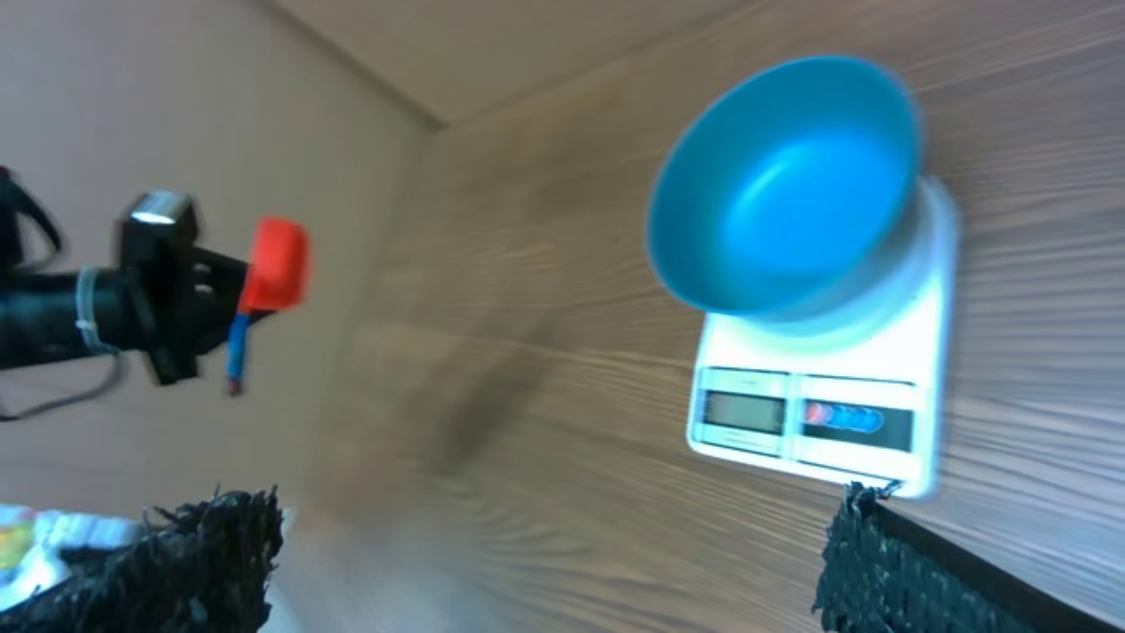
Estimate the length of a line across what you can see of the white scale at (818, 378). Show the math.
Real span: about 15.0 cm
Edges: (707, 316), (945, 340)
Span in the image = sqrt((945 - 707)^2 + (340 - 316)^2) = 239 px
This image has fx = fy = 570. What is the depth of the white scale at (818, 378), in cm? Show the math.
Depth = focal length * real span / span in the image = 570 * 15.0 / 239 = 35.8 cm
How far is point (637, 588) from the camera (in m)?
0.415
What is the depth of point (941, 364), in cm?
31.4
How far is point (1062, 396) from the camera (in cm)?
28.4
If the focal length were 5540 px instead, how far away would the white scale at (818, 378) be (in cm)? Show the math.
Depth = focal length * real span / span in the image = 5540 * 15.0 / 239 = 347.7 cm
